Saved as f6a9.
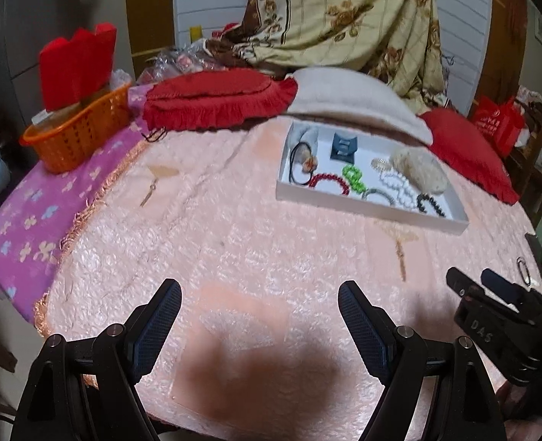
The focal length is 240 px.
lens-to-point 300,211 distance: 32.4cm.
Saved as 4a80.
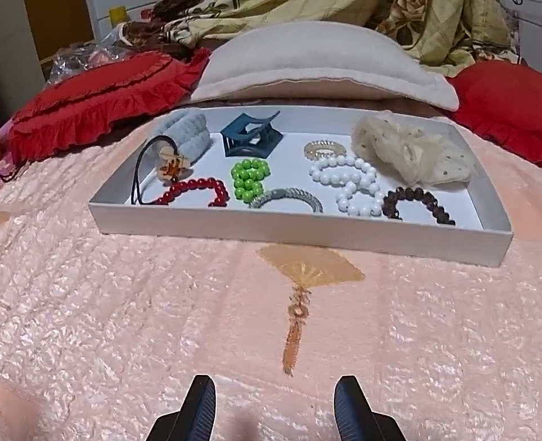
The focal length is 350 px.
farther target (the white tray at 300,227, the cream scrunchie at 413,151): The cream scrunchie.
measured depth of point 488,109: 42.2cm.
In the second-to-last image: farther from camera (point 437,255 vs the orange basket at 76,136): The orange basket at 76,136.
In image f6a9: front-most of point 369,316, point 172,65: Point 369,316.
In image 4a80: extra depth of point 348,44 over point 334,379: 29.2cm.
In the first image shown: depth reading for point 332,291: 24.3cm.
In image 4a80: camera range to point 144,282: 23.1cm.
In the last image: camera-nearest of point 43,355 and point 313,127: Point 43,355.
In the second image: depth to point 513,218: 26.2cm.
